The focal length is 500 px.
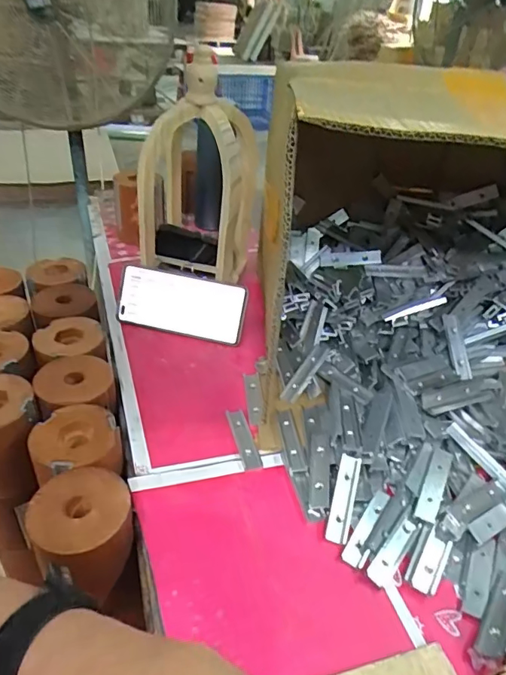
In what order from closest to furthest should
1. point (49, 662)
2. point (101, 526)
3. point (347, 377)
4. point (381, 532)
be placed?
point (49, 662), point (101, 526), point (381, 532), point (347, 377)

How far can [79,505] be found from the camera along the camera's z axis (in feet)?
1.331

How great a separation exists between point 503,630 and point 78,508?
0.333 metres

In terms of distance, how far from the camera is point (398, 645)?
14.15 inches

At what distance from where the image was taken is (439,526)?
17.03 inches

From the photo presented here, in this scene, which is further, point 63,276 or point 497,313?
point 63,276

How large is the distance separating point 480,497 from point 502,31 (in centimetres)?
196.7

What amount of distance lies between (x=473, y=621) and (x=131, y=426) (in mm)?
343

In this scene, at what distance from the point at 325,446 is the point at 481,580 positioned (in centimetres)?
16.8

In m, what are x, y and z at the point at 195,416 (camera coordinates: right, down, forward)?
(-0.062, 0.085, 0.544)

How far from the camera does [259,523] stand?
0.443 metres

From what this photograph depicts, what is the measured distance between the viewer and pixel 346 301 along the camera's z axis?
0.614 metres

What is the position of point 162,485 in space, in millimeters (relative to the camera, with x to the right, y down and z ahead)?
(-83, 135, 460)

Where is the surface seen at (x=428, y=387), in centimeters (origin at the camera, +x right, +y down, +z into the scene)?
(19.0, 5.4, 54.7)

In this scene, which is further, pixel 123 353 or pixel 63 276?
pixel 63 276

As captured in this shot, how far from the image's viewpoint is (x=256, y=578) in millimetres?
400

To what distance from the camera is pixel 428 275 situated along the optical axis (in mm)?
659

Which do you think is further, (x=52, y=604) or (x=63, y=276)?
(x=63, y=276)

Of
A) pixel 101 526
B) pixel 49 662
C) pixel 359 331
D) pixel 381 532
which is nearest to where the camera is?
pixel 49 662

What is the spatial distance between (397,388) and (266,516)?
0.199 metres

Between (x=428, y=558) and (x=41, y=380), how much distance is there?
0.402 metres

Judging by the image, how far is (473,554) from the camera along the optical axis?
428 millimetres

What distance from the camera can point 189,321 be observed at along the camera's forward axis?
64.8 centimetres
